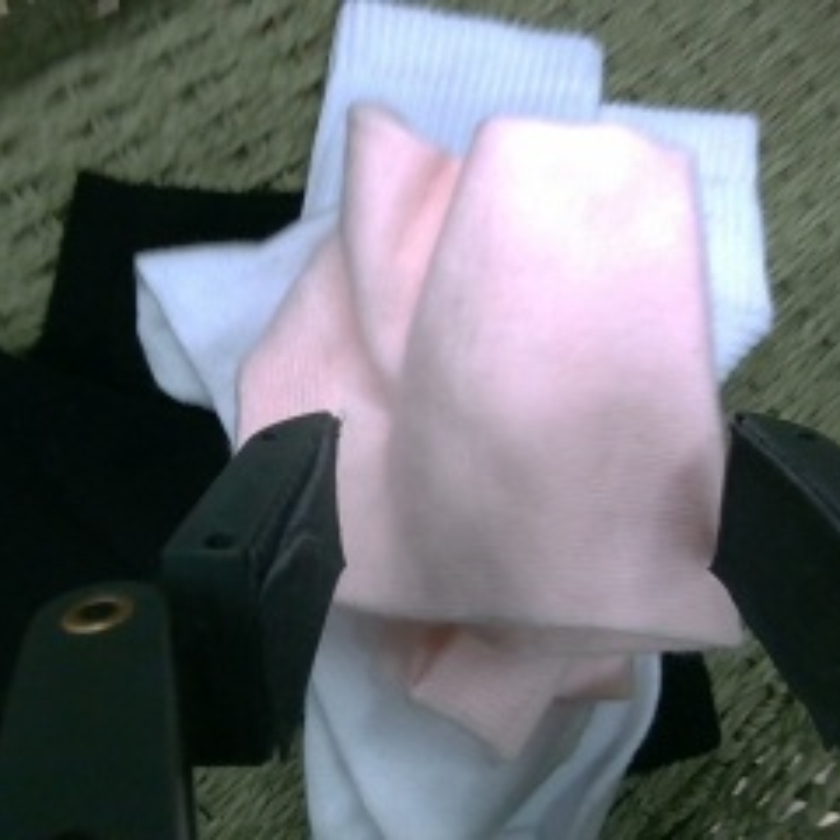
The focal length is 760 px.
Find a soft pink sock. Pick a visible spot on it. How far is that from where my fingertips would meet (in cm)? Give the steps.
Where the fingertips would meet: at (523, 470), depth ≈ 11.4 cm
Soft pink sock: at (491, 327), depth ≈ 11.6 cm
Forward = object depth - fingertip depth = 11.6 - 11.4 = 0.2 cm
Right of the fingertips ≈ -0.5 cm
Down from the fingertips ≈ -2.2 cm
Total distance = √(forward² + right² + down²) = √(0.2² + (-0.5)² + (-2.2)²) = 2.3 cm
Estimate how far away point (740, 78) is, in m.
0.22
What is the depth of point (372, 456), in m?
0.12
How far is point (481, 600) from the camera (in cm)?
11.8
